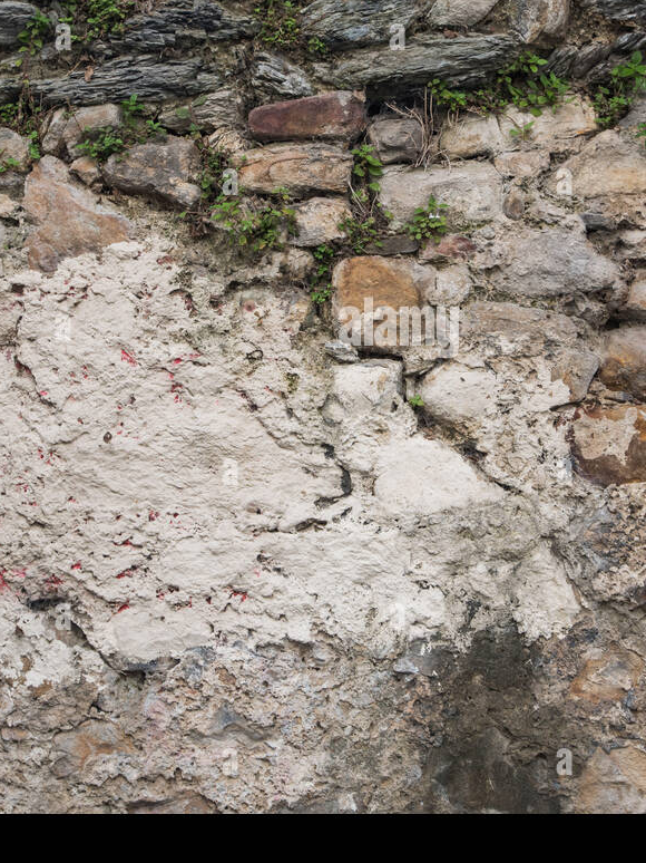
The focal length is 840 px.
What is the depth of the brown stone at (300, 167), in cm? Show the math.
Edges: (234, 164), (353, 164)
Actual span: about 39.1 cm
Span in pixels = 353 - 234 = 119 px
Distance from the camera = focal length * actual span / span in pixels = 840 * 39.1 / 119 = 276.0 cm
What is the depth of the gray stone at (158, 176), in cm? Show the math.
Edges: (103, 171), (200, 171)
Actual span: about 31.9 cm
Span in pixels = 200 - 103 = 97 px
Distance from the camera = focal length * actual span / span in pixels = 840 * 31.9 / 97 = 276.2 cm
